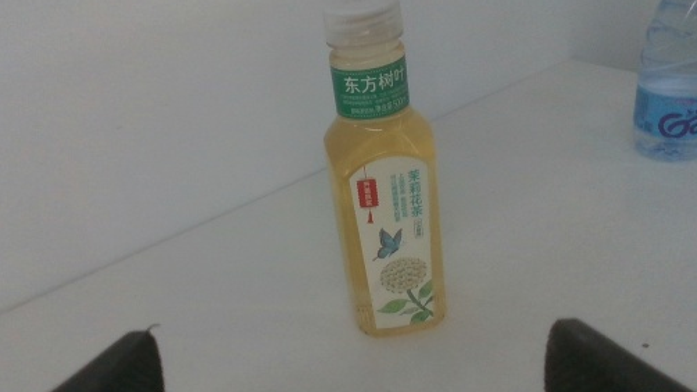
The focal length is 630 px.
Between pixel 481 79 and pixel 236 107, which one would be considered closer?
pixel 236 107

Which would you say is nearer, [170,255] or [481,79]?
[170,255]

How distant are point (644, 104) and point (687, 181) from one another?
0.241ft

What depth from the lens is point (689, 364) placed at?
1.147 feet

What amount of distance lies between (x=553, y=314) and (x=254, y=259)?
9.01 inches

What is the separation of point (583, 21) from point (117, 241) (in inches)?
23.44

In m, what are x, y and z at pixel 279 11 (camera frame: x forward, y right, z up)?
(0.538, -0.058, 0.156)

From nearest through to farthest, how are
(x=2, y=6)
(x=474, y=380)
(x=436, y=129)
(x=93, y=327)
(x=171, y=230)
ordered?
(x=474, y=380) < (x=2, y=6) < (x=93, y=327) < (x=171, y=230) < (x=436, y=129)

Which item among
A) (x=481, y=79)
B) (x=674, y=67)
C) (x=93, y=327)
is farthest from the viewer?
(x=481, y=79)

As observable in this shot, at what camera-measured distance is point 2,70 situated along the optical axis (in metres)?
0.43

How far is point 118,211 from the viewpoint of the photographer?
0.52 m

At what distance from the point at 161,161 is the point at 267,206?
101 mm

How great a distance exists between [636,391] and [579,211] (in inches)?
16.81

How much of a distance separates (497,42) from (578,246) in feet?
1.06

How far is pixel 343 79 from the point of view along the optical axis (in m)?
0.33

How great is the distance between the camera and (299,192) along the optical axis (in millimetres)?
580

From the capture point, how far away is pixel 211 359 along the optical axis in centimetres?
40.6

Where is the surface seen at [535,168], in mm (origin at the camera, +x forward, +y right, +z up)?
(558, 164, 24)

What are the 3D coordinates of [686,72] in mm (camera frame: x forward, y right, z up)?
(497, 262, 95)

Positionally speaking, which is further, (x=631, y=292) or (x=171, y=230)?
(x=171, y=230)

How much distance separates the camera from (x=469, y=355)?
0.38 m

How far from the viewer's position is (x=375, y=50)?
1.039 ft

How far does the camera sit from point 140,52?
1.585ft
